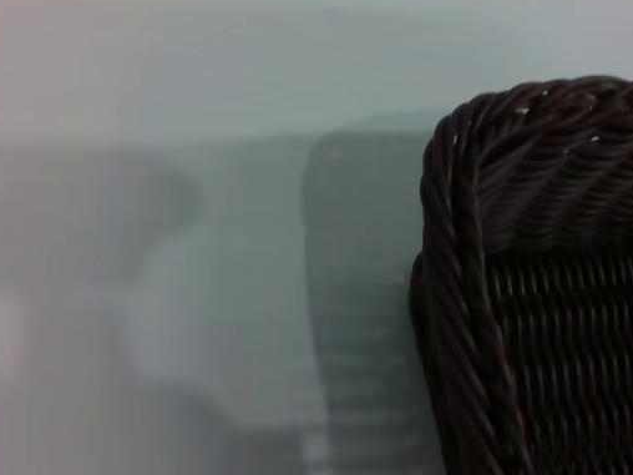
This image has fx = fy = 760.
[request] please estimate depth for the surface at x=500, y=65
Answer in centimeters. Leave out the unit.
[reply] 37.2
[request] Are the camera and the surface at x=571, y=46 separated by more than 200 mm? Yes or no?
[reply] yes
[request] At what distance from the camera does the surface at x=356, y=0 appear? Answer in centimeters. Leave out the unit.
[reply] 35.7
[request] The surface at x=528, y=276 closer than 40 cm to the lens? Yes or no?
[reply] yes
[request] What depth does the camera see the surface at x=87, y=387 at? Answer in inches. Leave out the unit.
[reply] 10.3
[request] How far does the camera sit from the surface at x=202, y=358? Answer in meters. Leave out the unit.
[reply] 0.277
